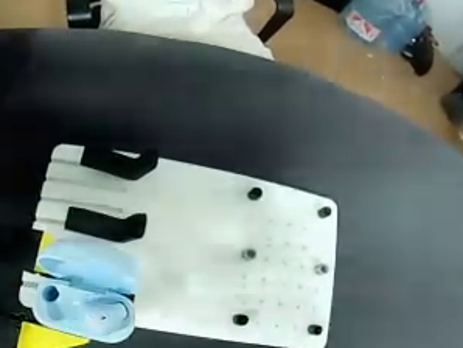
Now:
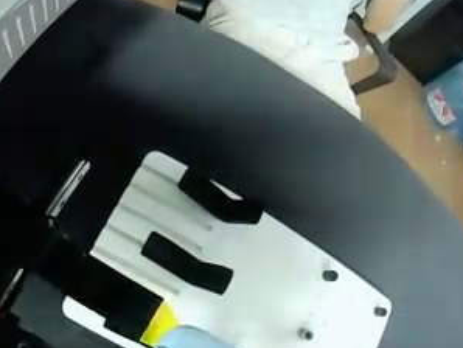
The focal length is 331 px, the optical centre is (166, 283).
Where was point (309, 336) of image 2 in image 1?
[253, 254]
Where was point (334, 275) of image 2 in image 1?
[259, 192]
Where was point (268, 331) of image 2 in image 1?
[209, 262]
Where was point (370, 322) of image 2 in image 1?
[318, 224]
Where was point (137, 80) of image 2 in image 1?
[32, 94]
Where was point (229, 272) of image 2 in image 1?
[142, 216]
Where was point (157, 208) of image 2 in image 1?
[75, 190]
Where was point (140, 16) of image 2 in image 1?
[23, 41]
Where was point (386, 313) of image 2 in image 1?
[331, 211]
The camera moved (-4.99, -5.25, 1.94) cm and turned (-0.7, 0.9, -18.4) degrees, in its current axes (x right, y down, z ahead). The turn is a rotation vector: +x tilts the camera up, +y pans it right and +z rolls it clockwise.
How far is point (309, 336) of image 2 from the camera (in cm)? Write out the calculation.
In image 1: (253, 254)
Lens distortion: too large to triangulate
Depth ~ 27.5 cm
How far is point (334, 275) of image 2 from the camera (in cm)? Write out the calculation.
In image 1: (259, 192)
Lens distortion: too large to triangulate
Depth ~ 27.7 cm
